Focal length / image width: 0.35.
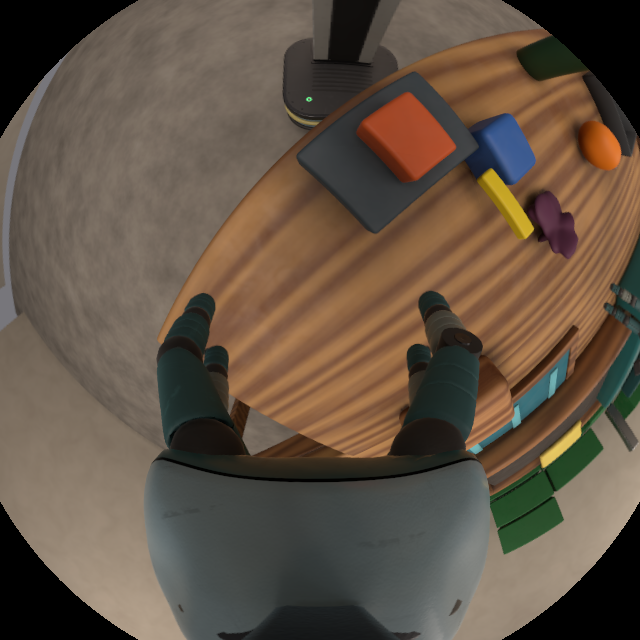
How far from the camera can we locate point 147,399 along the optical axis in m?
1.658

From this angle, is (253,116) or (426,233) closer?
(426,233)

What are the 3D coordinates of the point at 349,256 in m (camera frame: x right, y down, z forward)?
(0.030, -0.064, 0.215)

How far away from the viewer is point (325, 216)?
0.195 meters

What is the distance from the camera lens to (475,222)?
191mm

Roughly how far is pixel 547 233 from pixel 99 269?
6.793 ft

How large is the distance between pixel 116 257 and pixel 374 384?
1.647 meters

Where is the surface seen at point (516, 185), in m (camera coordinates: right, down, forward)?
(0.243, -0.167, 0.160)

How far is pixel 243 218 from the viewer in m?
0.194

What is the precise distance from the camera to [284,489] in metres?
0.027

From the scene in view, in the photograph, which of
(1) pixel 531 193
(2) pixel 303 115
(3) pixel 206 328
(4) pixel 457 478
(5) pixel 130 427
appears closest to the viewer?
(4) pixel 457 478

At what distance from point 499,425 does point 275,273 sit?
1.417 ft

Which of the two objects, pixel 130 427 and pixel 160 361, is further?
pixel 130 427

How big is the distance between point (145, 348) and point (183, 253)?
90.0 cm

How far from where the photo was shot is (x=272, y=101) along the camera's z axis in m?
0.653

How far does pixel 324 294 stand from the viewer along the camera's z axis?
9.28 inches

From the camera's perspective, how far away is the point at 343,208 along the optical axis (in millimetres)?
192

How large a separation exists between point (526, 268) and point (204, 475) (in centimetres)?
37.9

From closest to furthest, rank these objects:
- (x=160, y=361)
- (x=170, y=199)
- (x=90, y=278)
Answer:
(x=160, y=361)
(x=170, y=199)
(x=90, y=278)

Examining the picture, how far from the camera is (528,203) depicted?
168 millimetres

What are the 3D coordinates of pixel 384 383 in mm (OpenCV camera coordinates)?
(94, 92, 304)

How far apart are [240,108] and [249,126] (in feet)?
0.414
